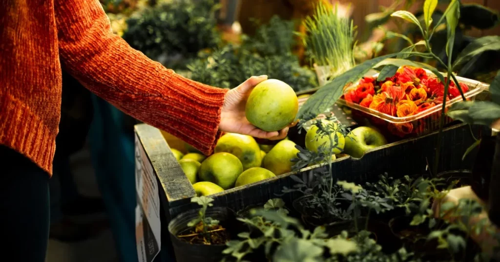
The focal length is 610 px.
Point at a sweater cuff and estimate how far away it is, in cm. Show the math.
Position in the image: (196, 113)
Edge pixels: (189, 79), (207, 155)
Size in the image = sqrt((207 - 189)^2 + (155 - 79)^2) = 78 px
Real size: about 12.3 cm
Depth = focal length * real size / size in the image = 610 * 12.3 / 78 = 96.2 cm
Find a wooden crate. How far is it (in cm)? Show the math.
Position in the image: (342, 166)
Edge pixels: (157, 179), (472, 154)
Size in the image = sqrt((472 - 157)^2 + (179 - 154)^2) = 316 px
Real size: about 49.3 cm
Depth = focal length * real size / size in the image = 610 * 49.3 / 316 = 95.2 cm
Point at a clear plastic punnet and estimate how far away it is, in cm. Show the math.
Position in the image: (415, 120)
Edge pixels: (353, 118), (487, 89)
Size in the image = sqrt((487 - 353)^2 + (118 - 89)^2) = 137 px
Real size: about 21.9 cm
Depth = focal length * real size / size in the image = 610 * 21.9 / 137 = 97.5 cm
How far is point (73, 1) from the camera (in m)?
0.92
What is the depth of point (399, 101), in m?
1.00
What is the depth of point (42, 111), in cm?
87.1
